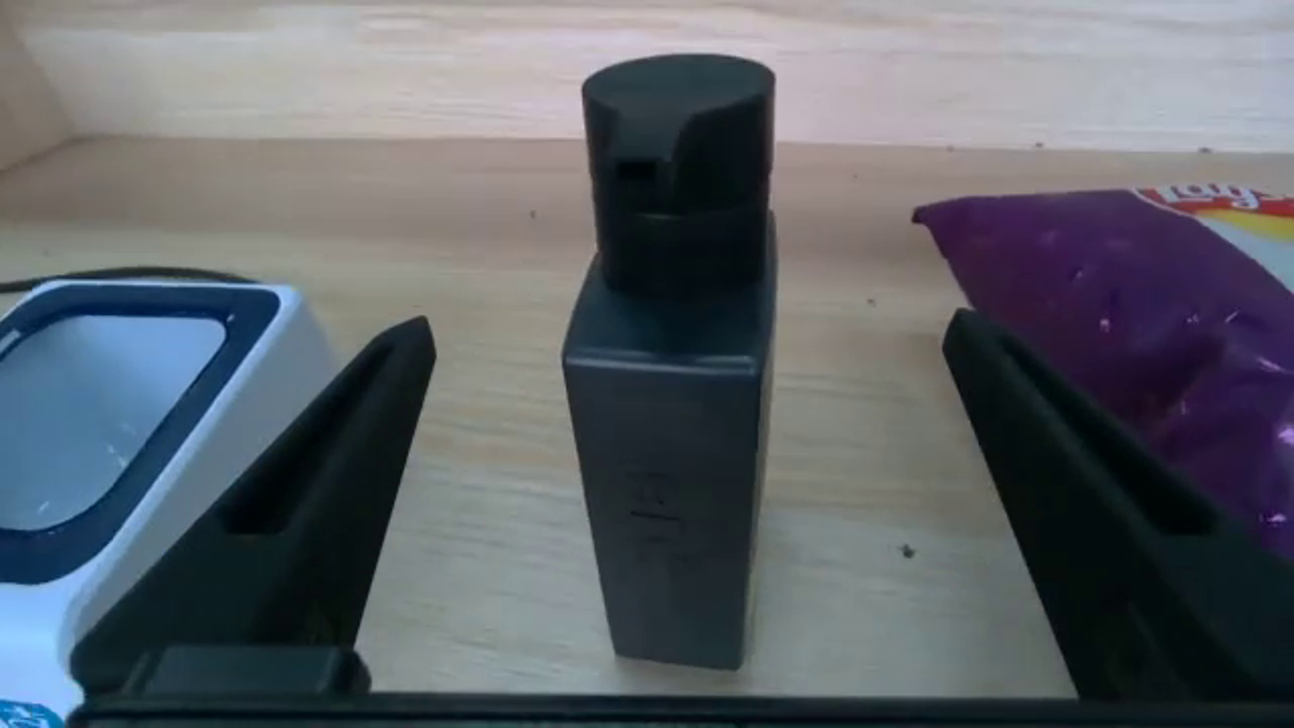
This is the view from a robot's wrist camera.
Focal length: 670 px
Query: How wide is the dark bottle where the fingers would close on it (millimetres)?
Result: 32
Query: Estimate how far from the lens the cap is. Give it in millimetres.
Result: 94
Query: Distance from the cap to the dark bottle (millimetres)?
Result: 35
